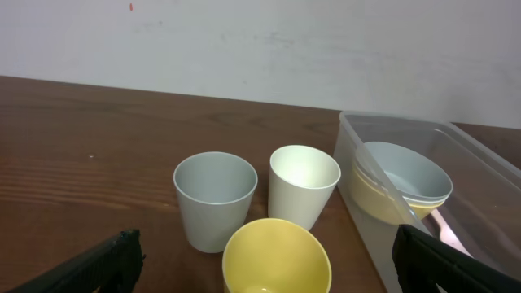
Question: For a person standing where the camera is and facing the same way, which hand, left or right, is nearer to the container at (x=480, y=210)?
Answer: right

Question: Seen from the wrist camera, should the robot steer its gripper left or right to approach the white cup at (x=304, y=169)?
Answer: right

